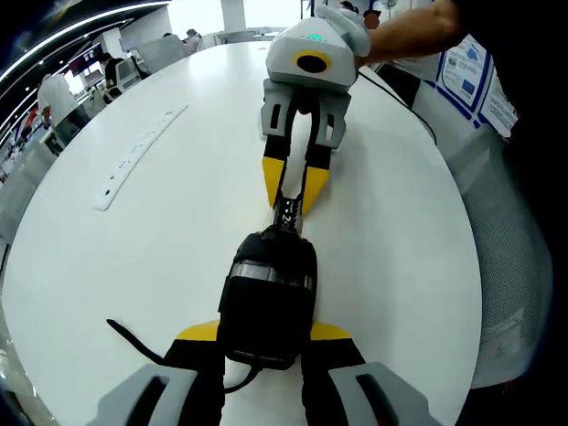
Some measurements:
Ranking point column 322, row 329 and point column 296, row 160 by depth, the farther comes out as point column 296, row 160.
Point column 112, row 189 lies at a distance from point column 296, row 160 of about 297 mm.
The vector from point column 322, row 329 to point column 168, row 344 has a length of 144 mm.
